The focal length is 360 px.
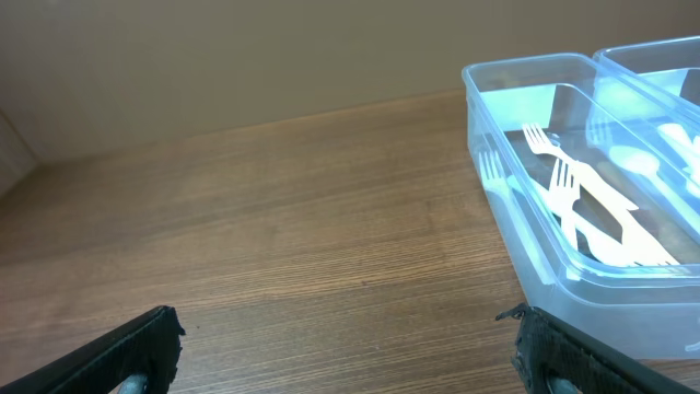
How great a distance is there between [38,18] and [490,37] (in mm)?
659

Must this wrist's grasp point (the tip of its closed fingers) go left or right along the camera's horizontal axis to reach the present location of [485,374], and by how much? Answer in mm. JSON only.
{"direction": "right", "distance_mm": 90}

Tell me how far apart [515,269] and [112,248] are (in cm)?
42.2

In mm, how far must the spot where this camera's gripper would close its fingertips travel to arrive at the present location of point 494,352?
194

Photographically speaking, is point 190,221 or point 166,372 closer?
point 166,372

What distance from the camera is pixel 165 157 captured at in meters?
0.569

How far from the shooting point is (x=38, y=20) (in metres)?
0.494

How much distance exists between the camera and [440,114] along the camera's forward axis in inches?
21.30

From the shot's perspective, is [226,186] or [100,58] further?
[100,58]

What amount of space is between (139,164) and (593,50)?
0.762 meters

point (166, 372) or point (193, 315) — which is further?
point (193, 315)

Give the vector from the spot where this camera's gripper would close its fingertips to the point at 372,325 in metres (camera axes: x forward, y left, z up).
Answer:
(0.180, -0.018, -0.065)

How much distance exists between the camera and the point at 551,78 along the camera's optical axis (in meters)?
0.405

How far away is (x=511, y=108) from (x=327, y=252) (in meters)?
0.284

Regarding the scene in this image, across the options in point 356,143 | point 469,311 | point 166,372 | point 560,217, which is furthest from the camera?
point 356,143

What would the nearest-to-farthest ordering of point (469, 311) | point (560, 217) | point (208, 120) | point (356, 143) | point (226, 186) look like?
1. point (469, 311)
2. point (560, 217)
3. point (226, 186)
4. point (356, 143)
5. point (208, 120)

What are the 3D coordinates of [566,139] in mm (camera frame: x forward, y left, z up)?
(428, -262, 71)

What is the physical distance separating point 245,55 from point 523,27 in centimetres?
43.4

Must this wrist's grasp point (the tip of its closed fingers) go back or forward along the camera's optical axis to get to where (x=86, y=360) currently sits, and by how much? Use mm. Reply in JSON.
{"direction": "back", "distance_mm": 31}

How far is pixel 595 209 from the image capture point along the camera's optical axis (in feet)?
1.091

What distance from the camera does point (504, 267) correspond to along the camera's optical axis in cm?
30.0

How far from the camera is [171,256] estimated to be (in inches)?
14.77

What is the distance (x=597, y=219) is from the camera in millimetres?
324

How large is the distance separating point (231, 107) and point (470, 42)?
0.404 metres

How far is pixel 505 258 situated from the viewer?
306 mm

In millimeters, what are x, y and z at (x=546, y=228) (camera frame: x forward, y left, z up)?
(202, -112, -17)

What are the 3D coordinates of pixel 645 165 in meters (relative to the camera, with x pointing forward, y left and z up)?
(0.329, -0.276, 0.030)
